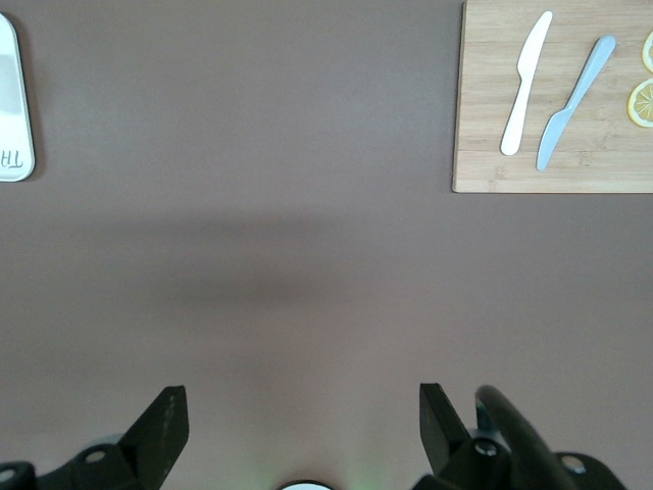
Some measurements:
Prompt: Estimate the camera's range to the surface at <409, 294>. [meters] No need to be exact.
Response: 0.57 m or so.

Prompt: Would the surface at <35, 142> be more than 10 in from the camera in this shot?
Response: yes

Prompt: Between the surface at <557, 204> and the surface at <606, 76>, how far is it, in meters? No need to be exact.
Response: Around 0.17 m.

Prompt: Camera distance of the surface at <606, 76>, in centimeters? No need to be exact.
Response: I'd say 49 cm.

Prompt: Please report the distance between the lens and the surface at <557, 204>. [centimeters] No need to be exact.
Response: Approximately 53 cm.

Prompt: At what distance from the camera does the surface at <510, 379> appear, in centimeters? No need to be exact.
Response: The depth is 59 cm.

